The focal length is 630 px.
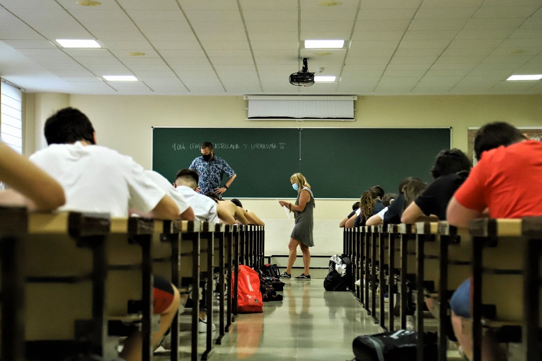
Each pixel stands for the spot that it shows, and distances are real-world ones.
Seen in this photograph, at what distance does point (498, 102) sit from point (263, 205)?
14.0 feet

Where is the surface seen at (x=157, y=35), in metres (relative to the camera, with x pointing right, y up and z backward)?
(-1.26, 1.61, -6.99)

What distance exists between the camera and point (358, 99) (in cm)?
1056

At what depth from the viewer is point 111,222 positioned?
1465 millimetres

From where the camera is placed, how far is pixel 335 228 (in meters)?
10.6

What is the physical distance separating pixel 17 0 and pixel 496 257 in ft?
17.8

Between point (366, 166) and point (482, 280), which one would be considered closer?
point (482, 280)

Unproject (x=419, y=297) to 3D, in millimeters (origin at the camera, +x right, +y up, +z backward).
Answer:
(649, -510, -2762)

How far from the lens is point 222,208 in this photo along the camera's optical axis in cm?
498

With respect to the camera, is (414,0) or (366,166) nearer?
(414,0)

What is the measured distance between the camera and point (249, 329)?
4.22 m

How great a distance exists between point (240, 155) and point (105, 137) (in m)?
2.34

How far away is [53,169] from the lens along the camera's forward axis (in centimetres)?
204

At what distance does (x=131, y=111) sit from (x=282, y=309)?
20.8 ft

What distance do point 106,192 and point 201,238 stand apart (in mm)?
1197

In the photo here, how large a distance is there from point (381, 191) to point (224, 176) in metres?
3.84

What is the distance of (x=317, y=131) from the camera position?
10.6 m

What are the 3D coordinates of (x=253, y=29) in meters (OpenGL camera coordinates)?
(-0.19, 1.61, -6.75)

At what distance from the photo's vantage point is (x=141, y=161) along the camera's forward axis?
35.1 ft

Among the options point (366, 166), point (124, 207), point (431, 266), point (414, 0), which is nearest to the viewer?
point (124, 207)

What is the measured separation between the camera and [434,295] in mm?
2779

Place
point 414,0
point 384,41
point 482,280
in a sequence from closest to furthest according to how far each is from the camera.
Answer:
point 482,280
point 414,0
point 384,41

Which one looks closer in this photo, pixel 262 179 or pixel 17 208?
pixel 17 208
